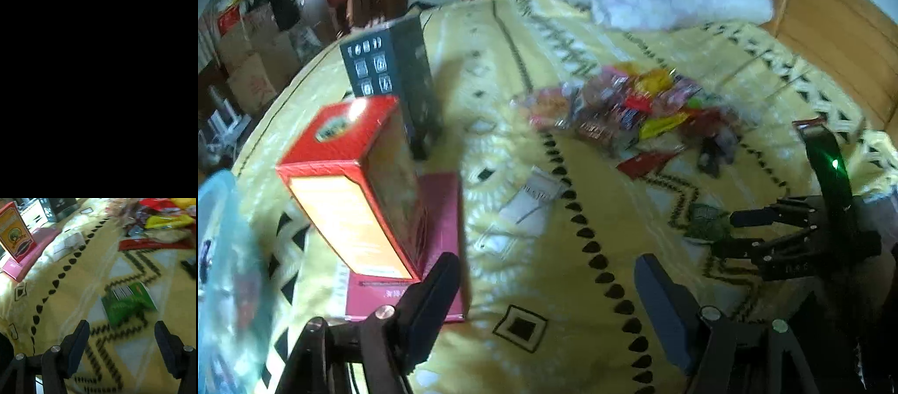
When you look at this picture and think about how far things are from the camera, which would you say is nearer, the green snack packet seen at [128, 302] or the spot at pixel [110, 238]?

green snack packet seen at [128, 302]

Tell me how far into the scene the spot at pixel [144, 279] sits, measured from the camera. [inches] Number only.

6.5

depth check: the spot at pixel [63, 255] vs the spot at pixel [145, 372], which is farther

spot at pixel [63, 255]

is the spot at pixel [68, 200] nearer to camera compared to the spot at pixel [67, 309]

no

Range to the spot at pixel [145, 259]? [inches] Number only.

7.1

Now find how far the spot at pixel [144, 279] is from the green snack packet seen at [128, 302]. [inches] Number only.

2.1

